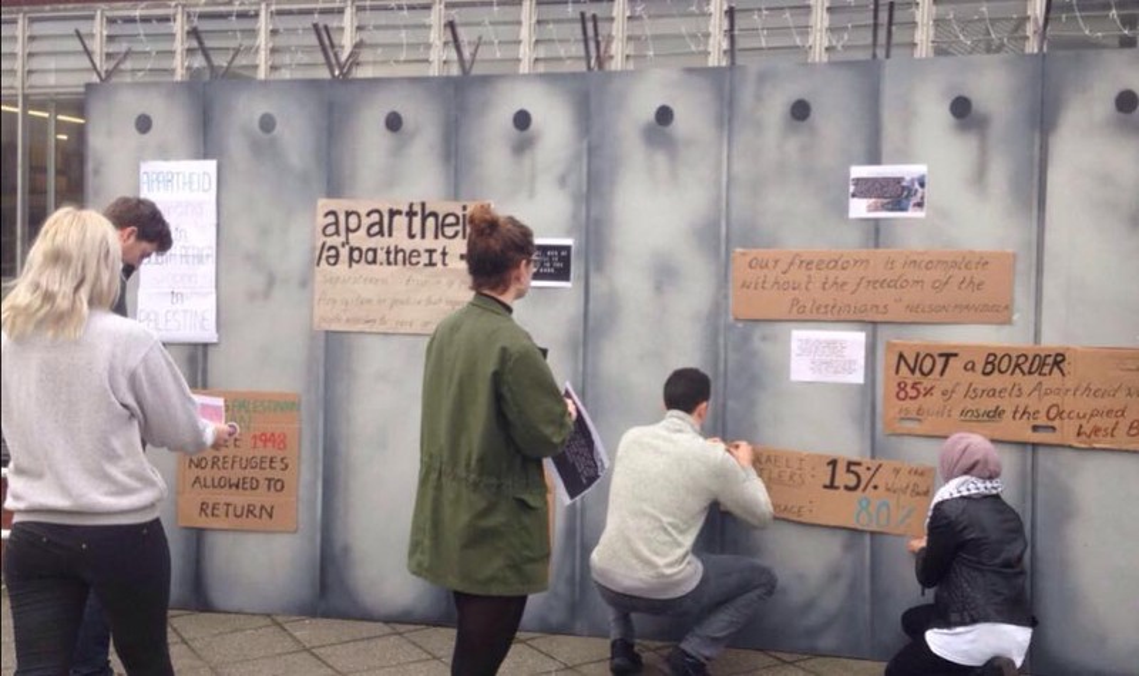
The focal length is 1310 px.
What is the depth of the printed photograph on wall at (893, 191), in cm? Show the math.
Opposite edges: (848, 191), (926, 191)
True size ≈ 30.2 cm
Size in the image = 926 - 848 = 78 px
Distance = focal length * true size / size in the image = 1310 * 30.2 / 78 = 507.2 cm
